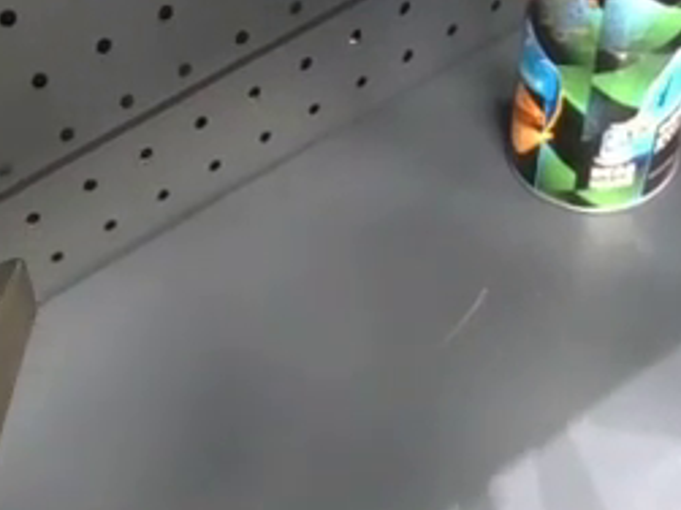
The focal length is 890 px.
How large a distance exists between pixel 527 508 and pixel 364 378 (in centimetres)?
7.2

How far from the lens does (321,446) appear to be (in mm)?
303

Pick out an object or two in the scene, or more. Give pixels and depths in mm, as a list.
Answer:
- back can (606, 33): 288 mm

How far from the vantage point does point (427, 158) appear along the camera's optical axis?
1.252 feet

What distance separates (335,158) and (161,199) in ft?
0.248

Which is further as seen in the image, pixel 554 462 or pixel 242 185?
pixel 242 185

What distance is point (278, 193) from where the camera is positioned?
0.377 m

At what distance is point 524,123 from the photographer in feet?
1.133

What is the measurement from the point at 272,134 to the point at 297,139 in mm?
13

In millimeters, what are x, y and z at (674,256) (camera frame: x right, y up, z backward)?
(125, -1, -342)

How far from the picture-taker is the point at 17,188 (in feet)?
1.049

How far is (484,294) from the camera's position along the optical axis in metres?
0.337

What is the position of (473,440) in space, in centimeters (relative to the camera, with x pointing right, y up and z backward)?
(4.5, -6.3, -30.0)

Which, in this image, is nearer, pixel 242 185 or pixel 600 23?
pixel 600 23

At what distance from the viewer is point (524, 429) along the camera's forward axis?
0.989 ft

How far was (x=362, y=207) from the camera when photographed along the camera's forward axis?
0.368 m
